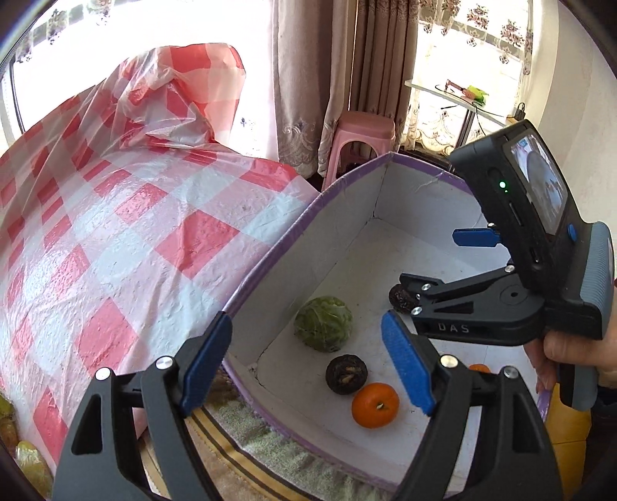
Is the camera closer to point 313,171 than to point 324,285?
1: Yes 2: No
2
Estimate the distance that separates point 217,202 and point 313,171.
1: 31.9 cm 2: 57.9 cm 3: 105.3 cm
3
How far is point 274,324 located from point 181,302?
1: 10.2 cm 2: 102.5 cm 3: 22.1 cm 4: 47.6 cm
1
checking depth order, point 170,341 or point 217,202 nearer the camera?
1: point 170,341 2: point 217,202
1
